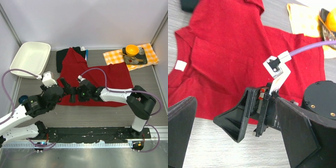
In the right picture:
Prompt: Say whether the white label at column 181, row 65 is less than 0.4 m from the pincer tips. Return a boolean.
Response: True

